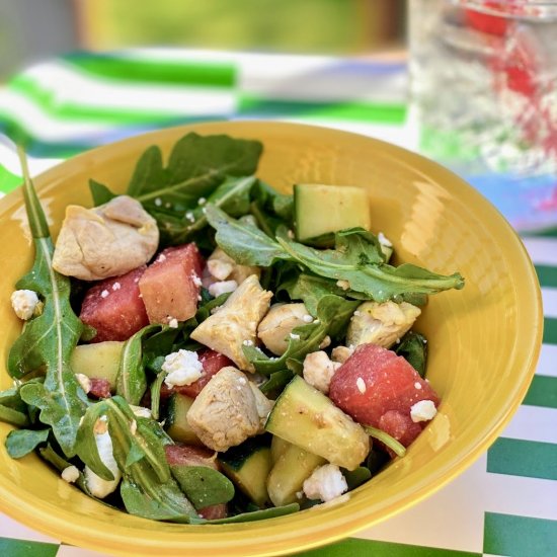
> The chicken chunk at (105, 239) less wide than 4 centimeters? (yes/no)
yes
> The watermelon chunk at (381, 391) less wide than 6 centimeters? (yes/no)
yes
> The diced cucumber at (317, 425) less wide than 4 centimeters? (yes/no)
yes
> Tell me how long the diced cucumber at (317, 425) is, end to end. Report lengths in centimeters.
Probably 3.0 centimeters.
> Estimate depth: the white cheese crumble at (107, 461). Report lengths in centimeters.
39.0 centimeters from the camera.
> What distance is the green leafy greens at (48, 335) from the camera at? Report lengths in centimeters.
Close to 42.0 centimeters.
